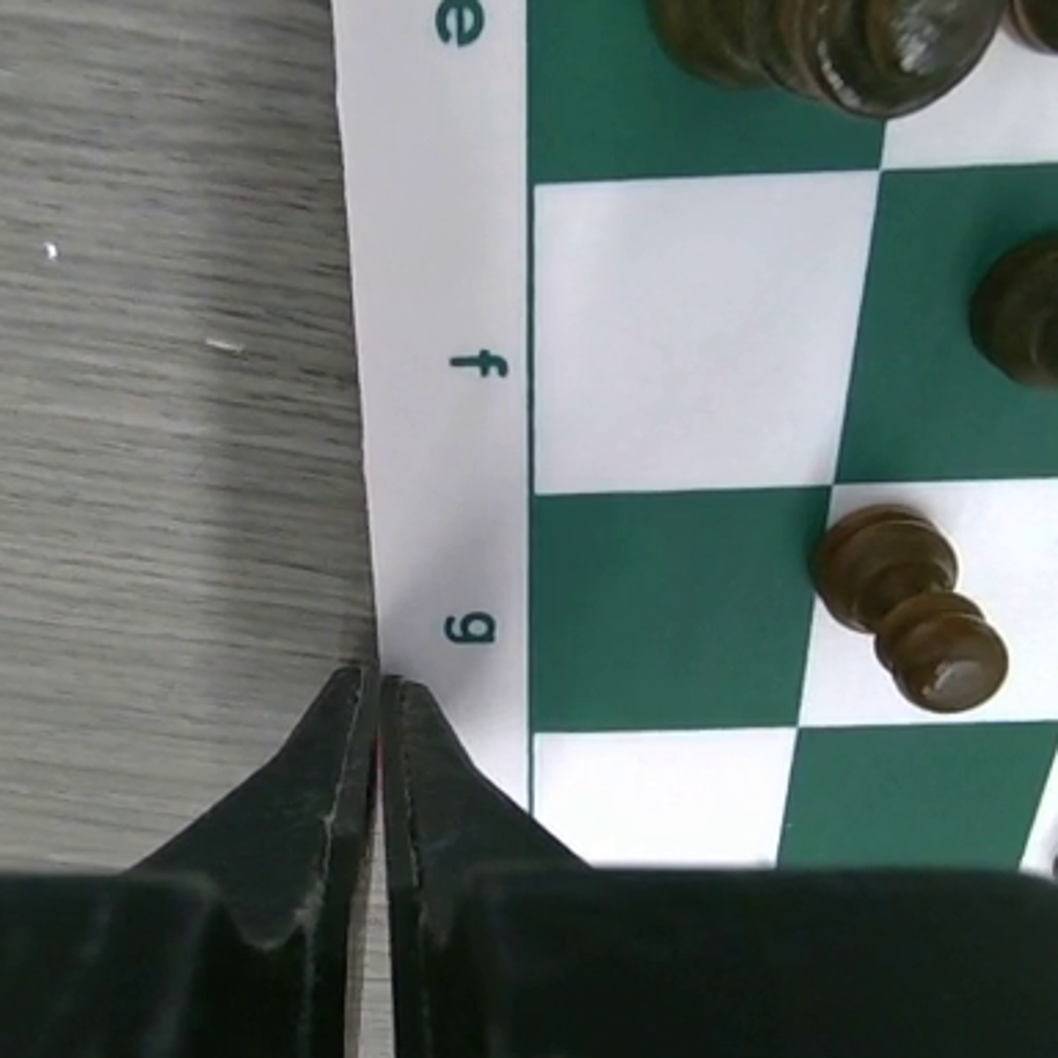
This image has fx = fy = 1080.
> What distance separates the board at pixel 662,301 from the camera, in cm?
~12.2 cm.
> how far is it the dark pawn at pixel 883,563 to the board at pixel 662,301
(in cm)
~4.1 cm.
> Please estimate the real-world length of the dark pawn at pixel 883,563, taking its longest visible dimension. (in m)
~0.028 m.
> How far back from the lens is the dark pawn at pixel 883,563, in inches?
~5.0 in.
